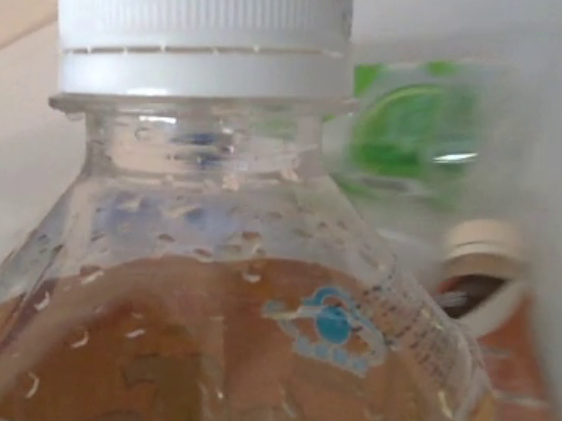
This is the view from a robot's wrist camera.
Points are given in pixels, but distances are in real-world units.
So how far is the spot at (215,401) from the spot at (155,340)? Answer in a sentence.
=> I'd say 0.011 meters.
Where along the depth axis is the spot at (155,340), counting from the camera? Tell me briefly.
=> Approximately 0.072 meters.
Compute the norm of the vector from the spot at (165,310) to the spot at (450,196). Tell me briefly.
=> 0.244 meters or so.
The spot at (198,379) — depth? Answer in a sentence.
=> The spot at (198,379) sits about 0.069 meters away.
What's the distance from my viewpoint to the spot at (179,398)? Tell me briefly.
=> Roughly 0.068 meters.
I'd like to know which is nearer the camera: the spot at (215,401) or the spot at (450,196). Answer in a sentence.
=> The spot at (215,401) is the nearer one.
